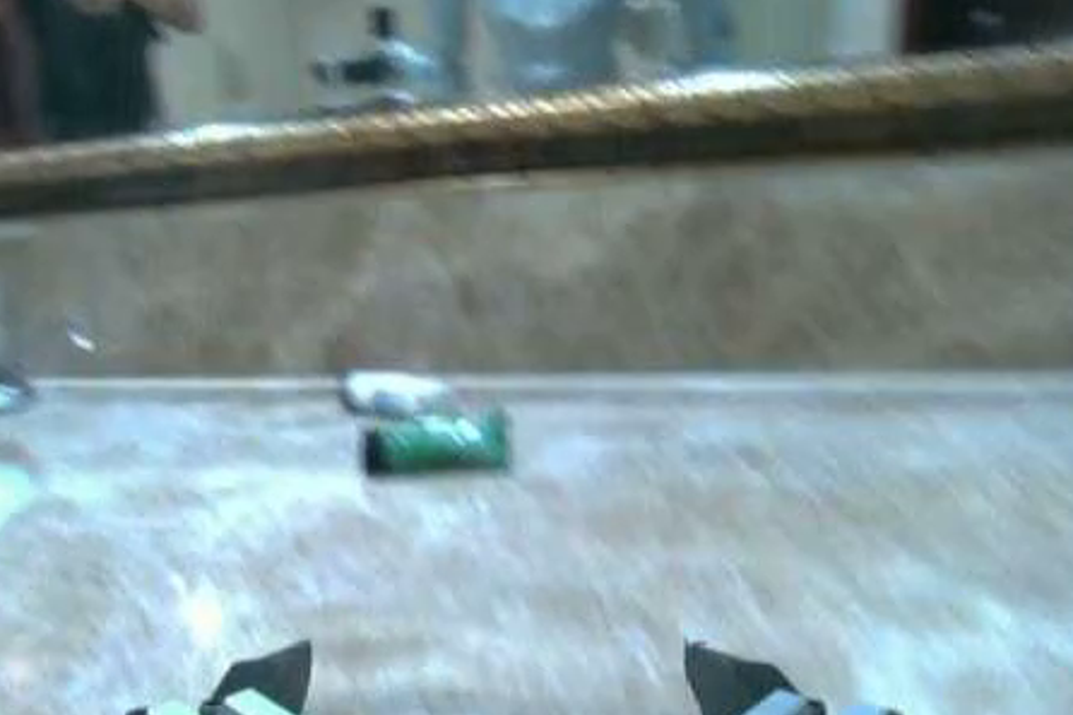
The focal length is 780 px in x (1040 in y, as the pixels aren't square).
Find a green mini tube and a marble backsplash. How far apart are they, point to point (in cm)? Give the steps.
Green mini tube: pixel (439, 444), depth ~ 53.4 cm
Marble backsplash: pixel (1047, 253), depth ~ 56.6 cm
Difference in the image plane ~ 45.5 cm
Depth difference = 56.6 - 53.4 = 3.2 cm
Total distance = sqrt(difference in the image plane**2 + depth difference**2) = sqrt(45.5**2 + 3.2**2) = 45.6 cm
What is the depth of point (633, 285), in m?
0.645
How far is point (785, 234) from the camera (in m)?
0.608
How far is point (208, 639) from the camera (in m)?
0.389
